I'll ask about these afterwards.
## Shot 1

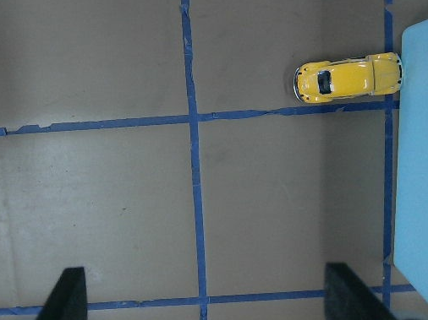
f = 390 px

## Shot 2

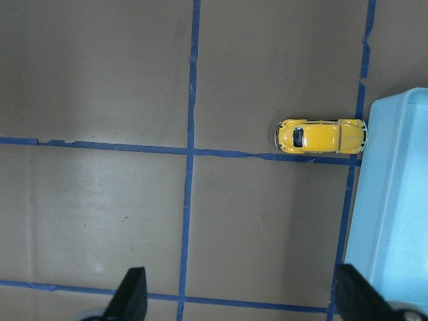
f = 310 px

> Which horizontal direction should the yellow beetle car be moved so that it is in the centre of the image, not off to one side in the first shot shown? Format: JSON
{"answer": "left"}
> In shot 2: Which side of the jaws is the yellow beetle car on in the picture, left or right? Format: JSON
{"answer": "right"}
